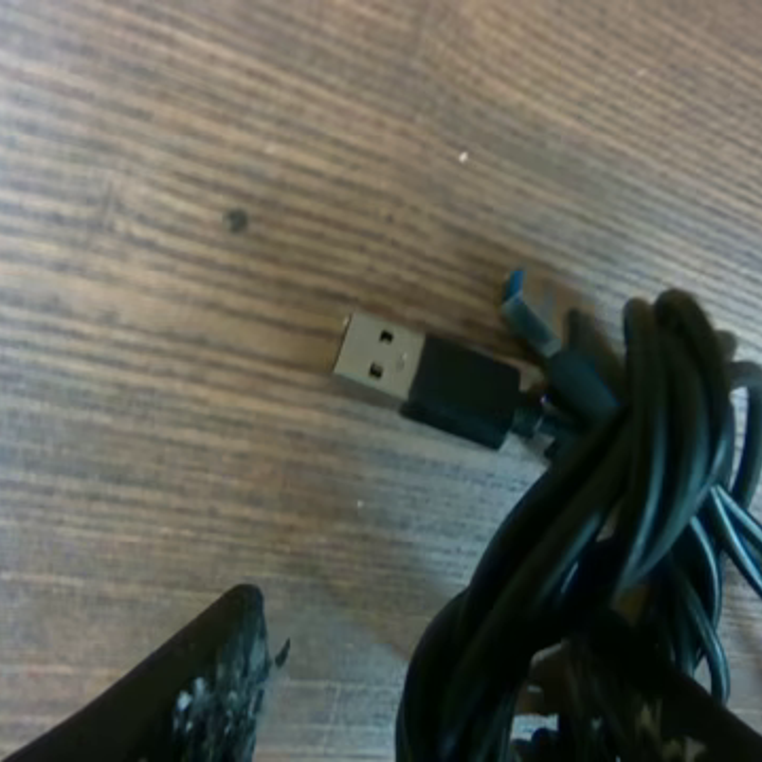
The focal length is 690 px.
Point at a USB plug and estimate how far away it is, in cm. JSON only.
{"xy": [451, 388], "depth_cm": 11.2}
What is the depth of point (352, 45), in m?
0.103
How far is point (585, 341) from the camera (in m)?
0.123
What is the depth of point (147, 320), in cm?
10.1
